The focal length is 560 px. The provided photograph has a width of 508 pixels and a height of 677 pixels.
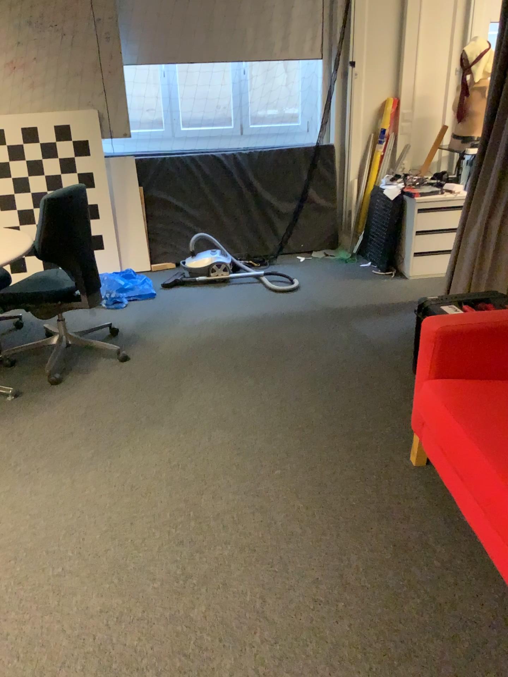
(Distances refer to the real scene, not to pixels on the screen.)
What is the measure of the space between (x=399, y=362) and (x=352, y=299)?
975 millimetres

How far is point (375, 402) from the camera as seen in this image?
2.71 meters

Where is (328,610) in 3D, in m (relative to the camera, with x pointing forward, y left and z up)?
(1.67, -0.22, -0.83)

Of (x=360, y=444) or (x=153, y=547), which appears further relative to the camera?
(x=360, y=444)

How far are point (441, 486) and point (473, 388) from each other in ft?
1.37

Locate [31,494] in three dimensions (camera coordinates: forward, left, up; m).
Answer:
(2.17, 0.85, -0.63)

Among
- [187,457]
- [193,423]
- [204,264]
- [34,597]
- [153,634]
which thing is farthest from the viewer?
[204,264]

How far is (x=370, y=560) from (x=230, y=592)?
466 mm

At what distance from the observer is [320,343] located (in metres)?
3.32

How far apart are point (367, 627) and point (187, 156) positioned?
13.1 feet

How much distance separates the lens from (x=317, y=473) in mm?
2248

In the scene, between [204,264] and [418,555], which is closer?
[418,555]

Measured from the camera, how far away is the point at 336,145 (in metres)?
4.75

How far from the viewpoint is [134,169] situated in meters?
4.61

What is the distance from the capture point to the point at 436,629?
1606mm

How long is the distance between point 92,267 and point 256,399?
1140mm

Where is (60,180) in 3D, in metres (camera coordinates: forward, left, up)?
(4.36, 1.48, 1.17)

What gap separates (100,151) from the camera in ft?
14.5

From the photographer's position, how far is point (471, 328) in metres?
1.99

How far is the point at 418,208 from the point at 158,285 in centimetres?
200

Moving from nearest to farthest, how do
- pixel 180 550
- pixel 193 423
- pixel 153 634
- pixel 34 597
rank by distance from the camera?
pixel 153 634 < pixel 34 597 < pixel 180 550 < pixel 193 423

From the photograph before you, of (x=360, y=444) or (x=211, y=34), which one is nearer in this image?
(x=360, y=444)

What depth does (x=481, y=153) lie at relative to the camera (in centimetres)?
312
